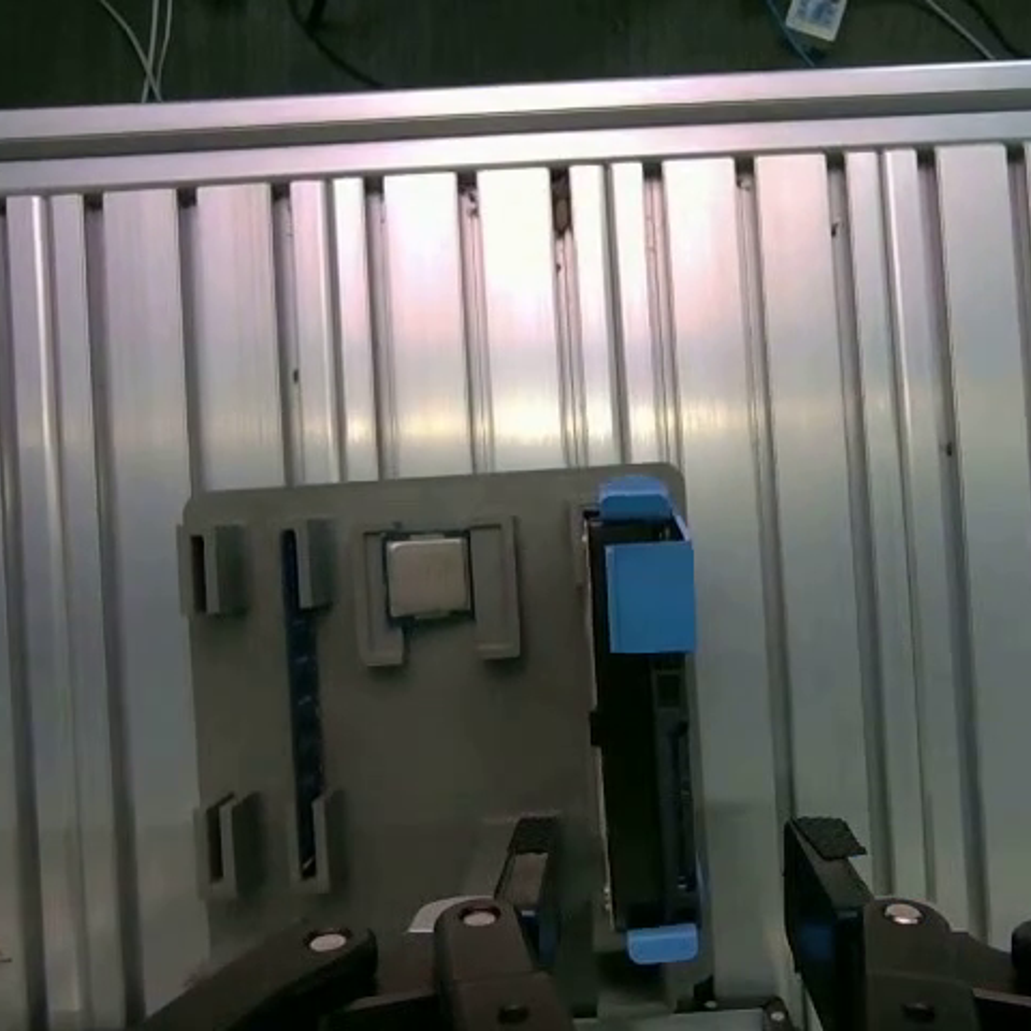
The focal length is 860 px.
Give me the width of the small square silver chip, please. Answer in cm. Leave out the unit.
3.1

Where along the depth axis is the small square silver chip, counting from the camera in cm? Leave out the unit.
34.3

